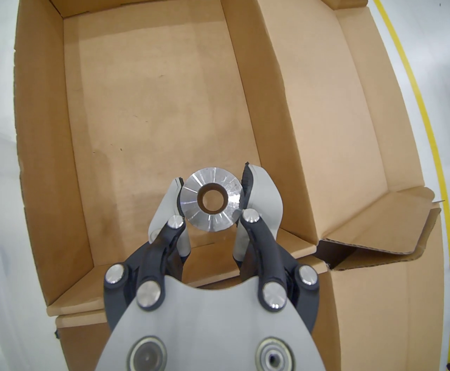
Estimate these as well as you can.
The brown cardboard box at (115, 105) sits 185 millimetres from the camera.
